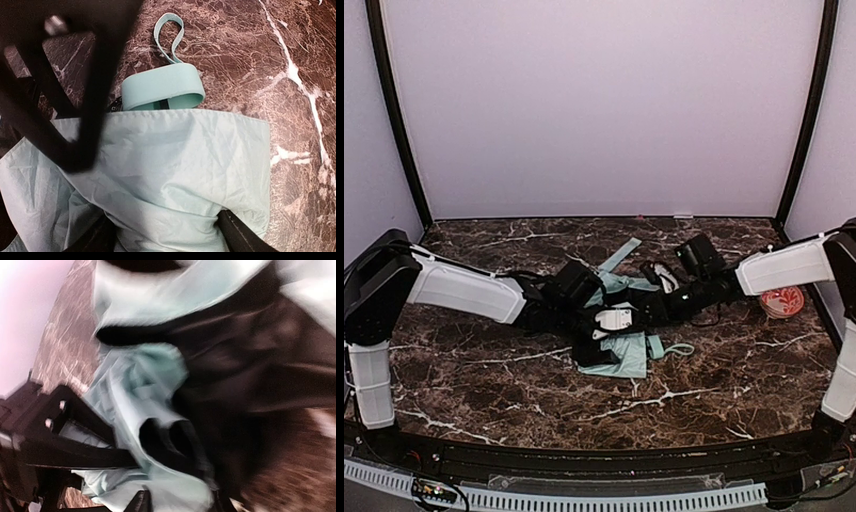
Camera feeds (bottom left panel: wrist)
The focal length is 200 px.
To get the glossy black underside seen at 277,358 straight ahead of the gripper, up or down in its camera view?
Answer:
up
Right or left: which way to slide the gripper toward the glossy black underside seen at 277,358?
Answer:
right
